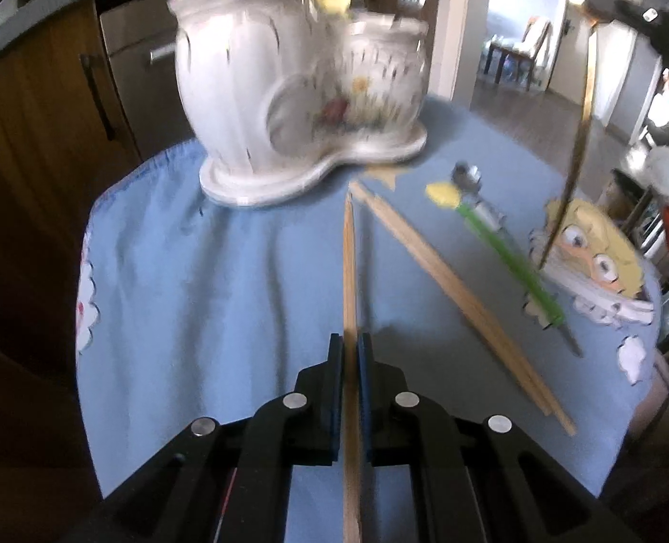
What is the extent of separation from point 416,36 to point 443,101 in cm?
21.7

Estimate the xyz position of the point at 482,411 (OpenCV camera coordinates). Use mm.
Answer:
(69, 66, 115)

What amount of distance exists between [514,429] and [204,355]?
13.4cm

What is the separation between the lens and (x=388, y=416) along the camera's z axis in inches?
3.00

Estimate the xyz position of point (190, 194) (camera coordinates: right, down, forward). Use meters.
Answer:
(-0.111, -0.058, 0.201)

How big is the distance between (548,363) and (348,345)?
11.3 cm

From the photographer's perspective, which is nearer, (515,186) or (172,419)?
(172,419)

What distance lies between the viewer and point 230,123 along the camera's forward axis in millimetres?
136

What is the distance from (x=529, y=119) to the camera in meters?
1.592

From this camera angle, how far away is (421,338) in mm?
139

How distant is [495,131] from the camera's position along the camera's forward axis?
276mm

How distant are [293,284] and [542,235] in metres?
0.185

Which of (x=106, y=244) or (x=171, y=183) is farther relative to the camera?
(x=171, y=183)

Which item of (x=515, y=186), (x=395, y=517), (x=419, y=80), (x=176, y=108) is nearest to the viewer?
(x=395, y=517)

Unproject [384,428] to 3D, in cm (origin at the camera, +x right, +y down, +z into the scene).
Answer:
(1.4, 4.3, 7.2)

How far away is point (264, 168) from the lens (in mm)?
172

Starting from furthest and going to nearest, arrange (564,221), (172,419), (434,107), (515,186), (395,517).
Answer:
(434,107), (515,186), (564,221), (172,419), (395,517)

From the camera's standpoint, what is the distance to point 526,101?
187.9 cm

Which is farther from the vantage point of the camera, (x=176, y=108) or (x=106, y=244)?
(x=176, y=108)

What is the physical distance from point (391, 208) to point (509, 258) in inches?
3.45

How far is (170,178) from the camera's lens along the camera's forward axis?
0.708ft

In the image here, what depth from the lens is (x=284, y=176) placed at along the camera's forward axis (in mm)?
181

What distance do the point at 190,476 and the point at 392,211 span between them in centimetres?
18.2
